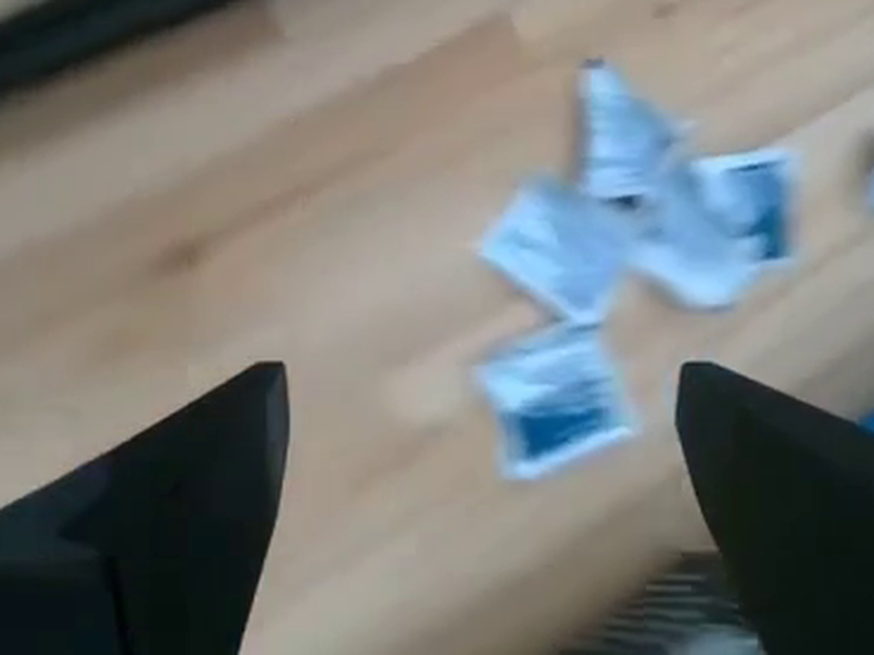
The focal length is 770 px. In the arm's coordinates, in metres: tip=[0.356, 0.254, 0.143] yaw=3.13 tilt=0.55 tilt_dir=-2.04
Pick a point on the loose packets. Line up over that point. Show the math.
Loose packets: pixel (630, 250)
Going straight down, the gripper lands at: (335, 388)
Gap right in the image ~ 0.106 m
Gap up in the image ~ 0.049 m
Image right, in the arm's axes = (cos(yaw), sin(yaw)) = (cos(3.13), sin(3.13)) = (-1.000, 0.012)
Image up, in the arm's axes = (-sin(yaw), cos(yaw)) = (-0.012, -1.000)
Move = gap right * image right + gap up * image up = 0.106 * (-1.000, 0.012) + 0.049 * (-0.012, -1.000) = (-0.107, -0.048) m
New position = tip + move = (0.356, 0.254) + (-0.107, -0.048) = (0.249, 0.206) m
Length of the move = sqrt((-0.107)**2 + (-0.048)**2) = 0.117 m
Lined up to begin with (within 0.02 m)? 0.117 >= 0.02, so no
